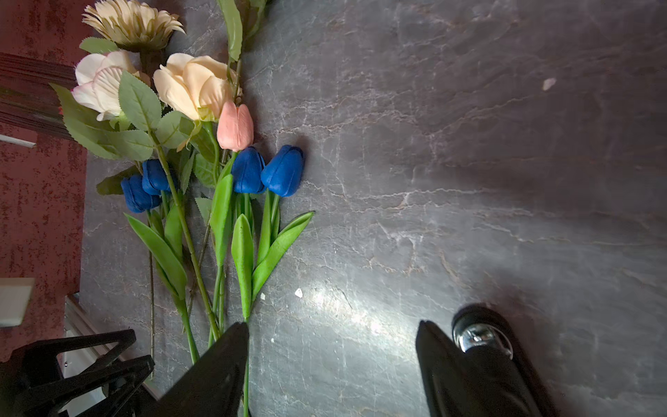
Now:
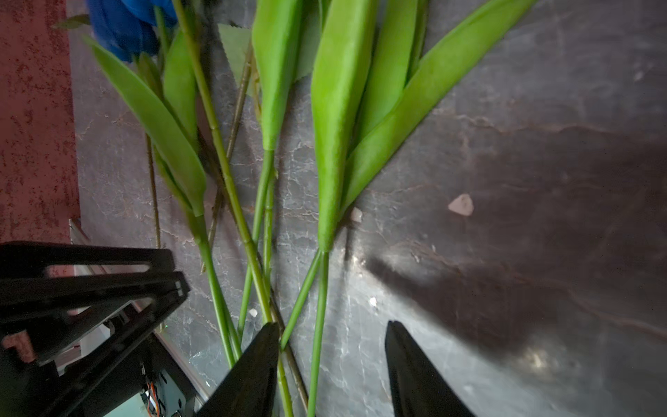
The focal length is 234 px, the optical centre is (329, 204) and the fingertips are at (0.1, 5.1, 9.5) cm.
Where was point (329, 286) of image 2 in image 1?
[253, 334]
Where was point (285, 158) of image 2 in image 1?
[230, 266]
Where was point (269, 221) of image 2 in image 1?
[222, 300]
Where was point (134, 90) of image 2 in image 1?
[148, 235]
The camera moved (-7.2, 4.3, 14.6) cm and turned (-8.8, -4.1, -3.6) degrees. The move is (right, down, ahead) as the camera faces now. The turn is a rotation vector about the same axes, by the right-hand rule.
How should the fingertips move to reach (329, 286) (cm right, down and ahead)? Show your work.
In image 1: (253, 334)
Lens distortion: small
Without the rotation = (253, 334) rotated by (8.8, 4.1, 3.6) degrees = (269, 284)
Disparity in x = 269 - 329 = -60 px
Pixels from centre = 269 - 329 = -60 px
Depth = (focal length * move right - pixels from centre * move ahead) / disparity = (234 * (-7.2) - (-60) * 14.6) / (-60) = (-1684.8 - (-876)) / (-60) = -808.8 / (-60) = 13.5 cm
Right of the camera ~ 0.0 cm
Down from the camera ~ 4.4 cm
Offset = (right, down, depth) - fingertips = (0.0, 4.4, 13.5) - (0.1, 5.1, 9.5) = (-0.1, -0.7, 4.0) cm
Between the fingers? no
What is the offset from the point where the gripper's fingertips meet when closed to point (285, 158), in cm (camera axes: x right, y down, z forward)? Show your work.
In image 1: (230, 266)
Lens distortion: small, but non-square pixels can throw off triangulation
Estimated depth ~ 14.3 cm
Right of the camera ~ -2.7 cm
Down from the camera ~ -2.6 cm
Offset = (right, down, depth) - fingertips = (-2.7, -2.6, 14.3) - (0.1, 5.1, 9.5) = (-2.8, -7.7, 4.8) cm
Between the fingers? no
